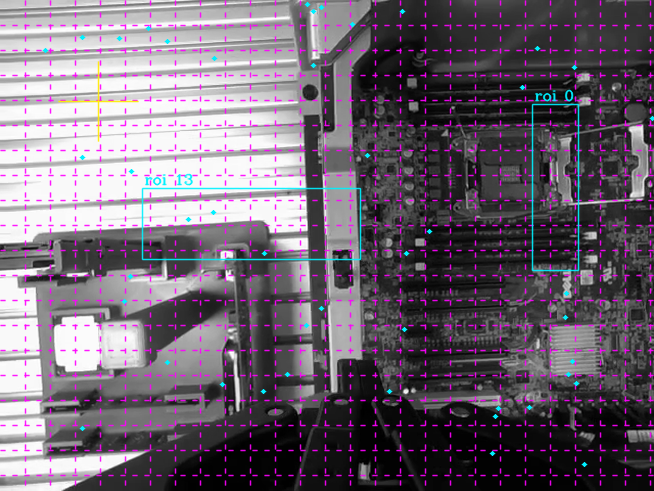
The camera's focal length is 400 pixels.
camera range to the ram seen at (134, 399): 14 inches
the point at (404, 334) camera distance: 14 inches
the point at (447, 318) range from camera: 14 inches
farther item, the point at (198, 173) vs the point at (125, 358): the point at (198, 173)
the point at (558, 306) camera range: 14 inches
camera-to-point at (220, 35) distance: 15 inches
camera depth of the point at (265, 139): 15 inches
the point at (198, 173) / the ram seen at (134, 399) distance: 9 inches
